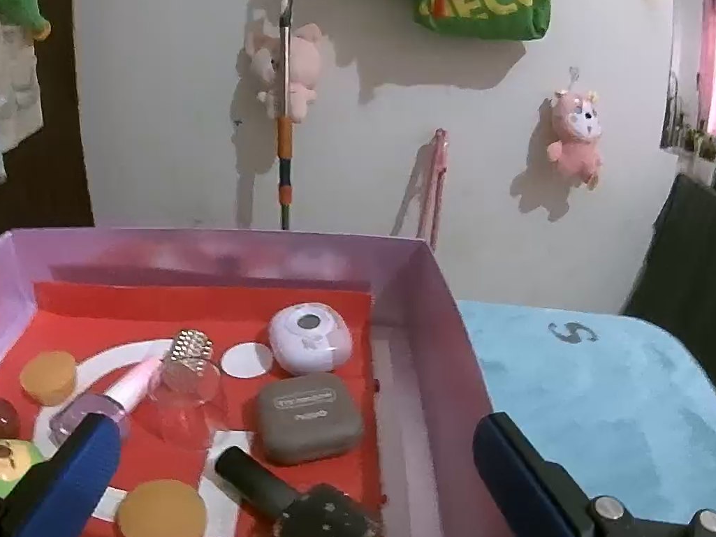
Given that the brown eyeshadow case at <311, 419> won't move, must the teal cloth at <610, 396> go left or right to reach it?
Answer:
left
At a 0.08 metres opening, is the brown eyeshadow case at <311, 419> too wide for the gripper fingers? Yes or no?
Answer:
no
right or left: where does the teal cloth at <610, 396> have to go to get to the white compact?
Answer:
left
